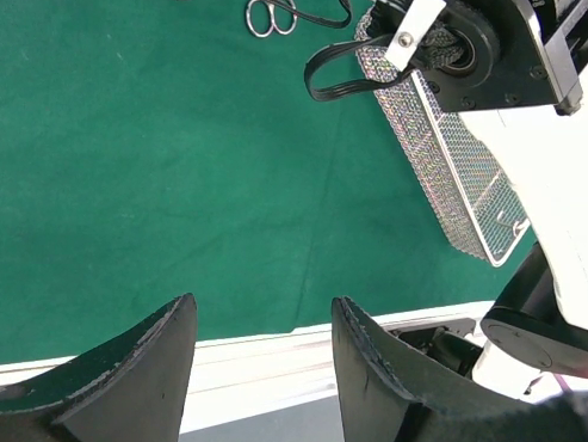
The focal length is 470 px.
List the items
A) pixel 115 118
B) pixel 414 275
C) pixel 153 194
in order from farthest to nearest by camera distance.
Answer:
pixel 414 275, pixel 153 194, pixel 115 118

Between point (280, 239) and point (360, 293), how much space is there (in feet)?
0.48

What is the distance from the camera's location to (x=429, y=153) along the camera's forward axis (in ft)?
1.57

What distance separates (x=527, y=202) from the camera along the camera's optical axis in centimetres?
25.1

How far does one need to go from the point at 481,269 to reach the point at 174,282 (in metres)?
0.49

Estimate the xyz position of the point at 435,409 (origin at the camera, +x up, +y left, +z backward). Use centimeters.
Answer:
(-2.5, -1.9, -6.2)

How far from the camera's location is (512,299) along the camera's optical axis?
1.127ft

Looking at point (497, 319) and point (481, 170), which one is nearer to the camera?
point (497, 319)

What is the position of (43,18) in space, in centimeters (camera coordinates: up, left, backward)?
(12.3, 15.3, -28.7)

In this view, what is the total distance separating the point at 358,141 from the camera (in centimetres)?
47.5

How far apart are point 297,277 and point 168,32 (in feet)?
0.82

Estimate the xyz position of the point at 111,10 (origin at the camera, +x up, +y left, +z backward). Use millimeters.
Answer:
(137, 119, -309)

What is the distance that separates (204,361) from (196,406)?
0.05 metres

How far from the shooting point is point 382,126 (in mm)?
489

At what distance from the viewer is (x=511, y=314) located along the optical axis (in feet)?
1.10

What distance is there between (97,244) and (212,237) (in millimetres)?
96

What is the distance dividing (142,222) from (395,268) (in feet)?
1.06

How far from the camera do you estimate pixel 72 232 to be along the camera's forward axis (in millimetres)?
326

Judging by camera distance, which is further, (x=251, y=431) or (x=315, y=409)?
(x=315, y=409)

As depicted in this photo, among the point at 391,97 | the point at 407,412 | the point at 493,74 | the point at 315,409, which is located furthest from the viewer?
the point at 315,409

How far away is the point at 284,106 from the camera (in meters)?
0.41

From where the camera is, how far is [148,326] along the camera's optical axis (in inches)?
4.36

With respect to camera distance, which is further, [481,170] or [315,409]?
[481,170]
